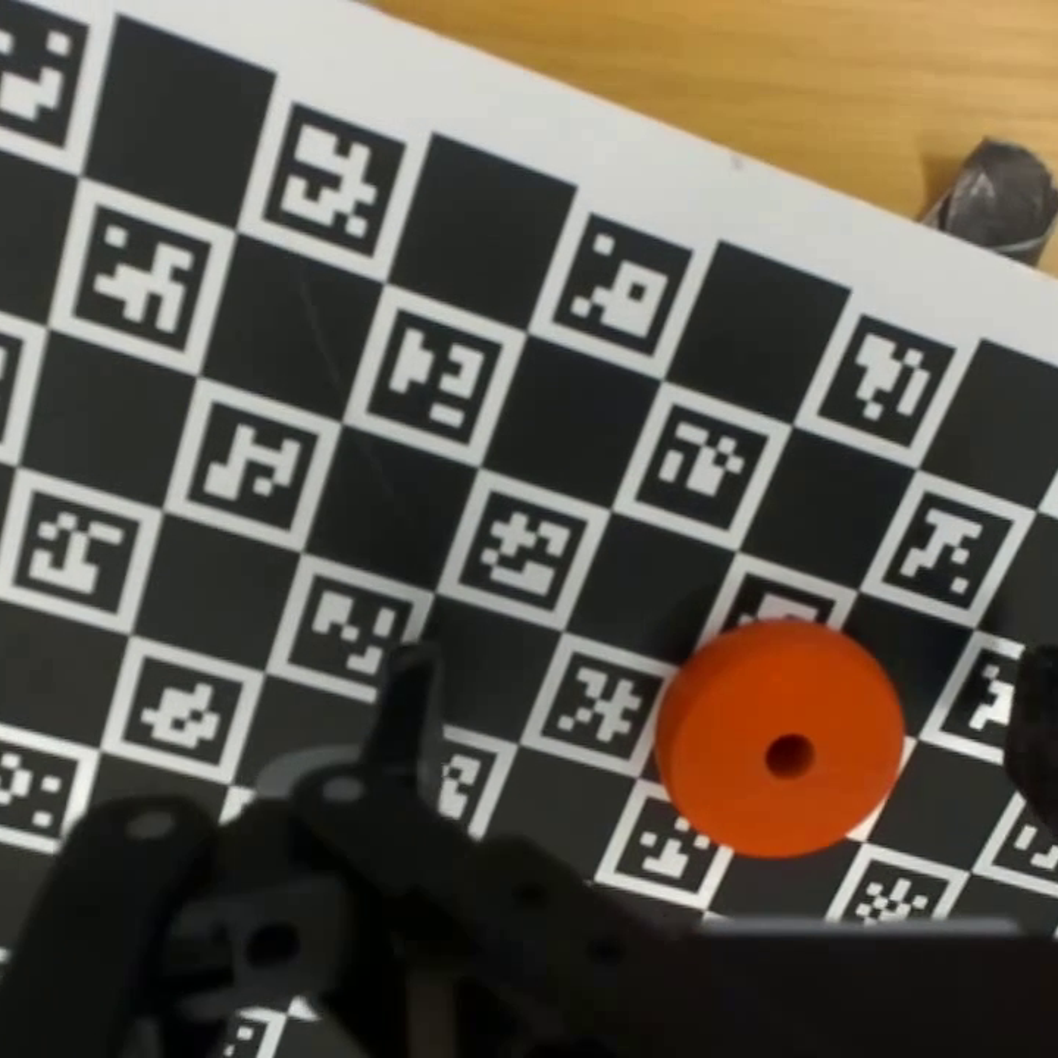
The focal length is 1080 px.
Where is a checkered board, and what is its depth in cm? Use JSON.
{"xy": [406, 384], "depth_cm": 14.8}
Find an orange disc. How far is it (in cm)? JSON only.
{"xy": [742, 729], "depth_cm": 15.6}
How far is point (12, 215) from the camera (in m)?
0.138
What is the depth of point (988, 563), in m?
0.161
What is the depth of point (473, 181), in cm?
14.0
